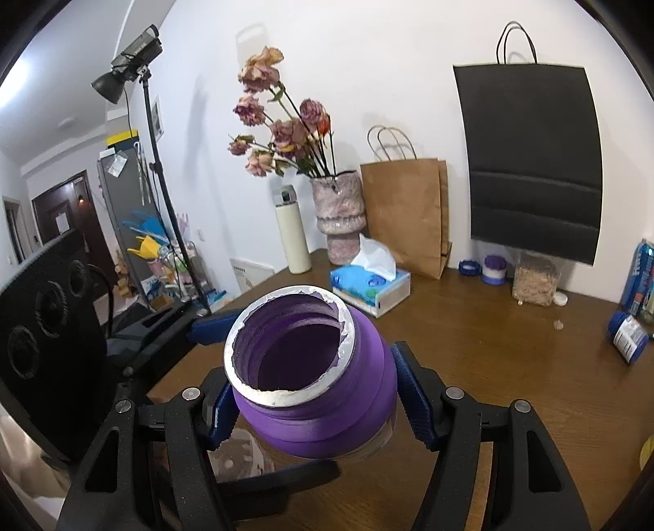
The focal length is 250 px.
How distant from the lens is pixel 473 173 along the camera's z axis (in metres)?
0.348

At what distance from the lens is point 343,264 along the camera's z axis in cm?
67.1

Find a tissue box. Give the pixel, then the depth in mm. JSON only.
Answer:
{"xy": [369, 288], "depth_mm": 446}

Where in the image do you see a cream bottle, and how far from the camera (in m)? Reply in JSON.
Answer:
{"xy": [292, 232], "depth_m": 0.632}

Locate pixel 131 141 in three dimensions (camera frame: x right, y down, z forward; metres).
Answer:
(-2.048, -1.455, 1.772)

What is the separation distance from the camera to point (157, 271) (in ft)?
6.794

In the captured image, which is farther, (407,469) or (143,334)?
(407,469)

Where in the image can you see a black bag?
(531, 163)

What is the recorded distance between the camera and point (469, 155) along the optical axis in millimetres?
338

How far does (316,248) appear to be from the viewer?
863 millimetres

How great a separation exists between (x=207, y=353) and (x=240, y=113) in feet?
1.689

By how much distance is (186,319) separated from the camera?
140mm

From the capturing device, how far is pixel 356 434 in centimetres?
7.0

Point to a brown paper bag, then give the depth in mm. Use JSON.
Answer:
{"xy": [409, 212], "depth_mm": 519}

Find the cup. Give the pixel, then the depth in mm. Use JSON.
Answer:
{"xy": [319, 408], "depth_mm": 62}

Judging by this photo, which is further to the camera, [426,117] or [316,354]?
[426,117]

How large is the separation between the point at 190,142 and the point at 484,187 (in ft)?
4.738

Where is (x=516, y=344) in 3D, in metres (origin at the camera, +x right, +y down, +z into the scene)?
(0.312, 0.107, 0.308)

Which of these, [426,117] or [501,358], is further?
[426,117]

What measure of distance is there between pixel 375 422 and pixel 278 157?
0.646 m

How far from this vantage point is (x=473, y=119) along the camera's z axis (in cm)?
29.7

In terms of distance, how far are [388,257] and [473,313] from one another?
194 mm
